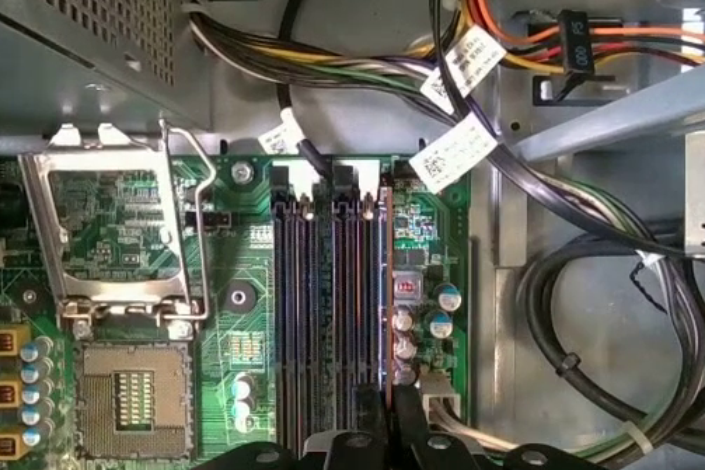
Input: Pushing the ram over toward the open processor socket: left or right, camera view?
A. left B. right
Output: A
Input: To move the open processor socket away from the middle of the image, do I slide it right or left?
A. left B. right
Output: A
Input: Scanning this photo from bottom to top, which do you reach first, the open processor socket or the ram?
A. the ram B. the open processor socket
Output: B
